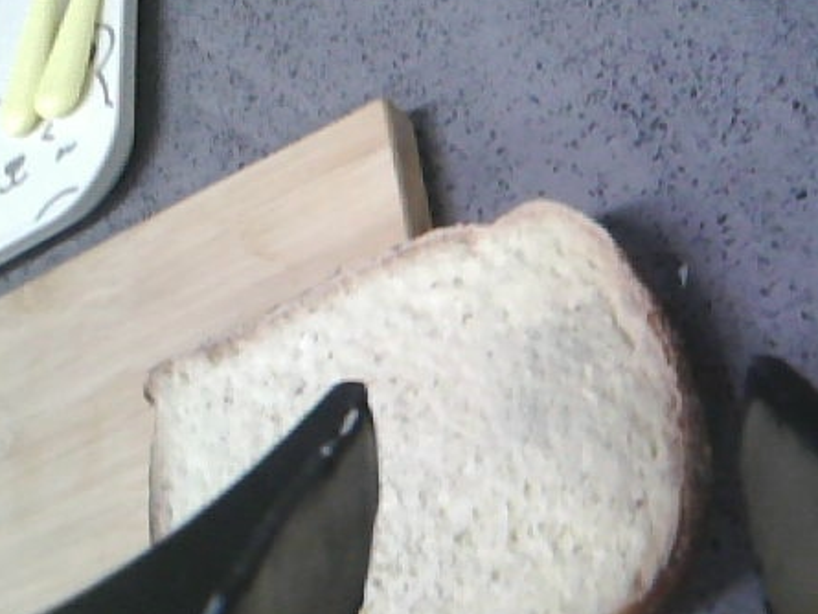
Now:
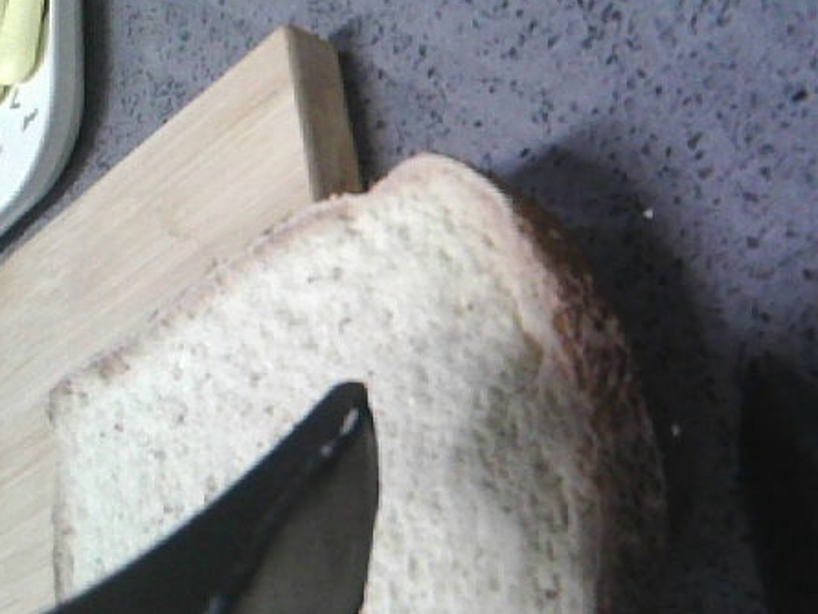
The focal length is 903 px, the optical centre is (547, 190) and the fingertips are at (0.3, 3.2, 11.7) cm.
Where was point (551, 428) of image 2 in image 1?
[643, 391]
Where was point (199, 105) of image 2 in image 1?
[288, 154]
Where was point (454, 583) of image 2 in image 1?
[563, 499]
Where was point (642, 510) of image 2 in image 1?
[702, 451]
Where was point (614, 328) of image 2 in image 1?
[677, 334]
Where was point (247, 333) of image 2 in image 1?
[371, 324]
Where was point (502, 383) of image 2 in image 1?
[604, 361]
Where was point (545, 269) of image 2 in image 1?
[640, 284]
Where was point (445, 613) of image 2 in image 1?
[555, 519]
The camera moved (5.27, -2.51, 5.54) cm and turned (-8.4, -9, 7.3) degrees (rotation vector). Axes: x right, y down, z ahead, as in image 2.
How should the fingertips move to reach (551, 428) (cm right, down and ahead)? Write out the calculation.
In image 1: (643, 391)
Lens distortion: small
Without the rotation = (643, 391) rotated by (8.4, 9, -7.3) degrees = (803, 237)
Shift in x = 803 - 551 = 252 px
Pixels from centre = 803 - 547 = 256 px
Depth = (focal length × move right - pixels from centre × move ahead) / shift = (903 × 5.27 - 256 × 5.54) / 252 = (4758.81 - 1418.24) / 252 = 3340.57 / 252 = 13.3 cm
Right of the camera = (x - centre x) × depth / focal length = (551 - 547) × 13.3 / 903 = 0.1 cm
Down from the camera = (y - centre y) × depth / focal length = (428 - 190) × 13.3 / 903 = 3.5 cm
Offset = (right, down, depth) - fingertips = (0.1, 3.5, 13.3) - (0.3, 3.2, 11.7) = (-0.2, 0.3, 1.6) cm
Between the fingers? maybe
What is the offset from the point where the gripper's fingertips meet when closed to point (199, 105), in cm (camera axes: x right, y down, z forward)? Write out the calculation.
In image 1: (288, 154)
Lens distortion: small
Without the rotation = (288, 154) rotated by (8.4, 9, -7.3) degrees = (423, 47)
Shift in x = 423 - 199 = 224 px
Pixels from centre = 423 - 547 = -124 px
Depth = (focal length × move right - pixels from centre × move ahead) / shift = (903 × 5.27 - (-124) × 5.54) / 224 = (4758.81 - (-686.96)) / 224 = 5445.77 / 224 = 24.3 cm
Right of the camera = (x - centre x) × depth / focal length = (199 - 547) × 24.3 / 903 = -9.4 cm
Down from the camera = (y - centre y) × depth / focal length = (105 - 190) × 24.3 / 903 = -2.3 cm
Offset = (right, down, depth) - fingertips = (-9.4, -2.3, 24.3) - (0.3, 3.2, 11.7) = (-9.7, -5.5, 12.6) cm
Between the fingers? no
